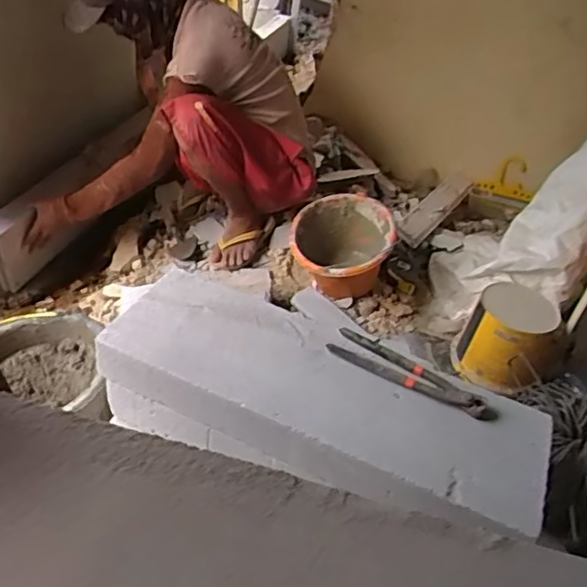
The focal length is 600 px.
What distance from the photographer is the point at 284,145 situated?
1.435m

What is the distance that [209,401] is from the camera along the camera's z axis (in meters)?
0.779

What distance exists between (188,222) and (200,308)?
2.949ft

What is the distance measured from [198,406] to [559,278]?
3.309 ft

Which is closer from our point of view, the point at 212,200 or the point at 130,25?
the point at 130,25

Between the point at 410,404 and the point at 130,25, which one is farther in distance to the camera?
the point at 130,25

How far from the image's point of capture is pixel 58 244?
5.380 ft

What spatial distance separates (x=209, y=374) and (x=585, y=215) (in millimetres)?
982

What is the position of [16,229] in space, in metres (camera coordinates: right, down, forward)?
(-0.694, -0.161, 1.510)

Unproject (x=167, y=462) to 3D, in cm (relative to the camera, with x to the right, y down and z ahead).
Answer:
(-8.8, 11.8, 42.1)

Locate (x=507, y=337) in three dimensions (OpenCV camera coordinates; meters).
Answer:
(0.440, 0.090, 1.239)

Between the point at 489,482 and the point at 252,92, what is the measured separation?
1.057m

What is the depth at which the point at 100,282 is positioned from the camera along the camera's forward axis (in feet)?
5.256

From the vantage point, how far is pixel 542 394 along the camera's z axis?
45.57 inches

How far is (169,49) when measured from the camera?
4.540 ft

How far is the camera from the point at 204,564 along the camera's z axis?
1.225ft

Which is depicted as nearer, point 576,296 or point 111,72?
point 576,296

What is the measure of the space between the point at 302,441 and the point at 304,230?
842 mm

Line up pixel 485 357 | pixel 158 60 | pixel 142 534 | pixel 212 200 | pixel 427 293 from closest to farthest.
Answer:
pixel 142 534, pixel 485 357, pixel 158 60, pixel 427 293, pixel 212 200

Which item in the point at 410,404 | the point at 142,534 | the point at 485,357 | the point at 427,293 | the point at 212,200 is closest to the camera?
the point at 142,534

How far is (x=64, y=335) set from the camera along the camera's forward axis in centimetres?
114.7

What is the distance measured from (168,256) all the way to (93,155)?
37.2 cm

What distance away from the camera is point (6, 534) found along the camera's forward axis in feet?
1.250
